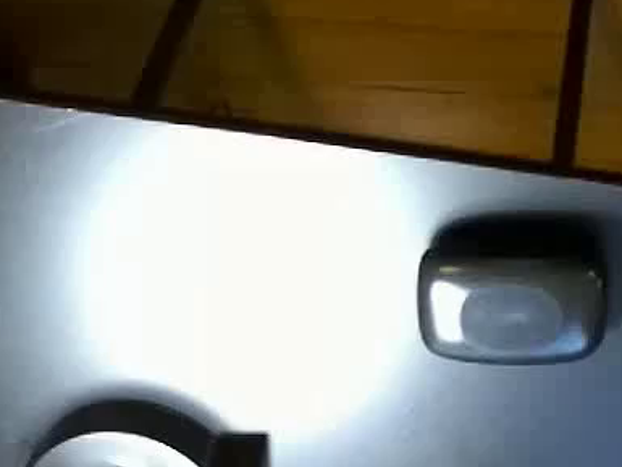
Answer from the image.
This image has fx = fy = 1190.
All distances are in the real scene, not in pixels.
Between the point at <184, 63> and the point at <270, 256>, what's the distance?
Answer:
About 73.3 centimetres
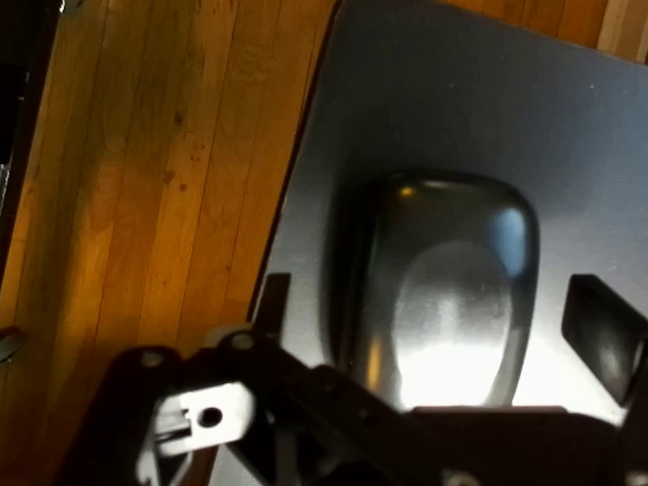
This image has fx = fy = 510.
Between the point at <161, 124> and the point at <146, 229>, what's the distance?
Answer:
About 17.1 centimetres
